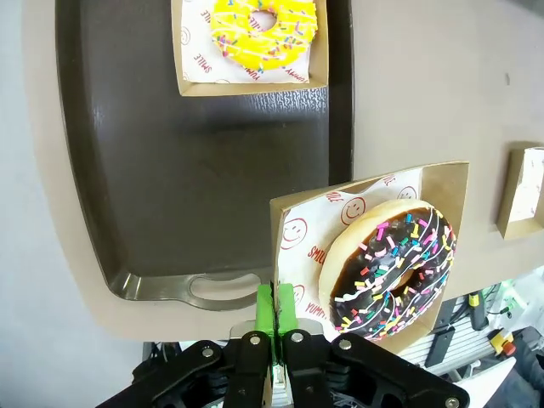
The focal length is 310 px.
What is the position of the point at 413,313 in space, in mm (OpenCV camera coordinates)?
(89, 66, 171)

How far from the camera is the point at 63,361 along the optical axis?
5.137ft

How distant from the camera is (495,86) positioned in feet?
1.004

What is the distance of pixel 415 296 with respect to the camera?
166mm

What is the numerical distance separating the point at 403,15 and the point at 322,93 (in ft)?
0.438

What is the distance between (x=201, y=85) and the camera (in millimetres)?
258

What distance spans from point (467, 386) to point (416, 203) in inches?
42.74

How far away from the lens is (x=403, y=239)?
0.147m

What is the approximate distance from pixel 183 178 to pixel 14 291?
1815 mm

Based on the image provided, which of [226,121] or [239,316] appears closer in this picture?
[226,121]

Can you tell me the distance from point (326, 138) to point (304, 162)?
34 millimetres

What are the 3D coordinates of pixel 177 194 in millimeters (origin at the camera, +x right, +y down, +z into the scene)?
(-100, -15, 316)

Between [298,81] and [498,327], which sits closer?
[298,81]

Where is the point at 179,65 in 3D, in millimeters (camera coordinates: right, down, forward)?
(-79, -124, 238)

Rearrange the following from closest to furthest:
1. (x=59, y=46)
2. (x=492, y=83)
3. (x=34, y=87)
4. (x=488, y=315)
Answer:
(x=59, y=46) < (x=34, y=87) < (x=492, y=83) < (x=488, y=315)

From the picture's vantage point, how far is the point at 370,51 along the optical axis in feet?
0.922

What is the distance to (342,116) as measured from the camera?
0.288 metres

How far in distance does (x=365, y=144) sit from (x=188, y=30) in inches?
8.45

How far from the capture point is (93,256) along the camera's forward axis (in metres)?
0.340

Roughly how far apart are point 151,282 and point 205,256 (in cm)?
7.8

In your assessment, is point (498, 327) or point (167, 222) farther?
point (498, 327)

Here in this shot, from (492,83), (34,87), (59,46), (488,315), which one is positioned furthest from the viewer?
(488,315)

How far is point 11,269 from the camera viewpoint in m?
1.248
